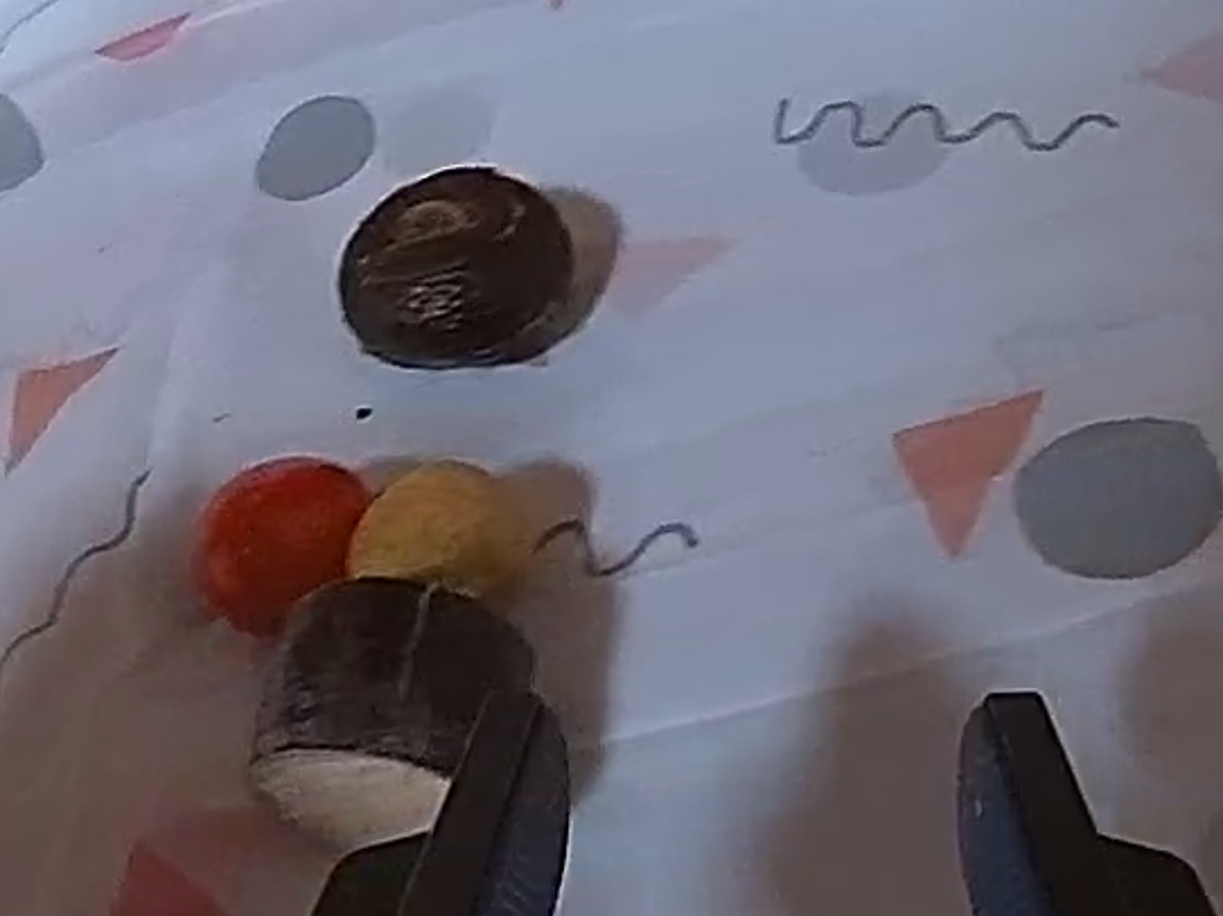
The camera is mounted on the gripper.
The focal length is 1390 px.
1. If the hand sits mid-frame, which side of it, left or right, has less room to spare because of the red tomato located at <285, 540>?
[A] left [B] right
[A] left
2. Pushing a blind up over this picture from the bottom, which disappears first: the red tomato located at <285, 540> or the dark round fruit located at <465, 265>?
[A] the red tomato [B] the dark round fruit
[A] the red tomato
